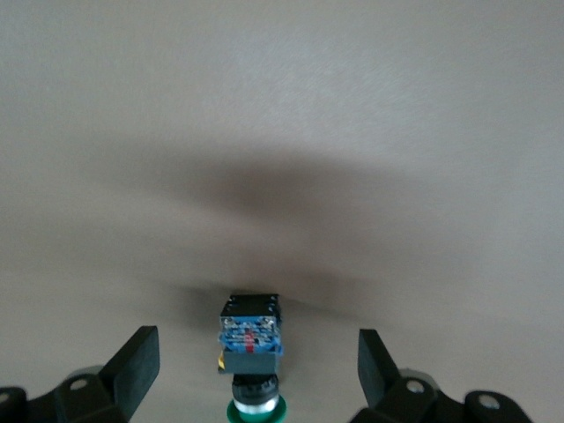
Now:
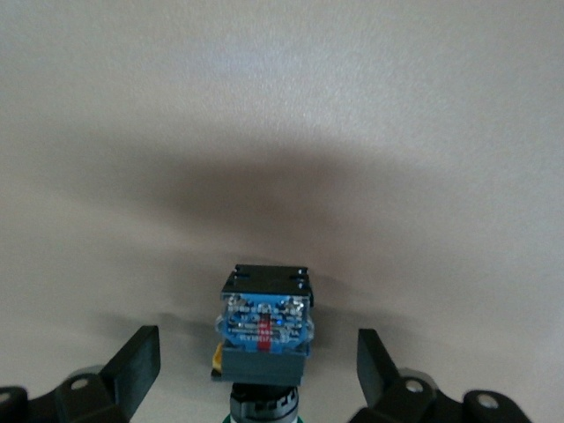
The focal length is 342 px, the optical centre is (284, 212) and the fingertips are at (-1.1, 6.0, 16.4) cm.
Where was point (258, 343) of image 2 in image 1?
[246, 347]
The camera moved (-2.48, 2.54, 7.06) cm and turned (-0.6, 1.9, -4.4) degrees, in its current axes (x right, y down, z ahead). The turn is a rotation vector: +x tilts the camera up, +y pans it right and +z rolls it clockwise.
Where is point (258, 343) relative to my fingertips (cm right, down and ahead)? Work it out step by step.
Same point in image 1: (246, 347)
Lens distortion: small
Without the rotation = (246, 347) rotated by (0.6, -1.9, 4.4) degrees = (225, 340)
Shift in x = 225 - 258 = -33 px
Pixels from centre = 225 - 284 = -59 px
Depth = (focal length × move right - pixels from centre × move ahead) / shift = (342 × (-2.48) - (-59) × 7.06) / (-33) = (-848.16 - (-416.54)) / (-33) = -431.62 / (-33) = 13.1 cm
Right of the camera = (x - centre x) × depth / focal length = (258 - 284) × 13.1 / 342 = -1.0 cm
Down from the camera = (y - centre y) × depth / focal length = (343 - 212) × 13.1 / 342 = 5.0 cm
From the fingertips = (right, down, depth) - fingertips = (-1.0, 5.0, 13.1) - (-1.1, 6.0, 16.4) = (0.1, -1.0, -3.3) cm
Is that point where the fingertips would close? maybe
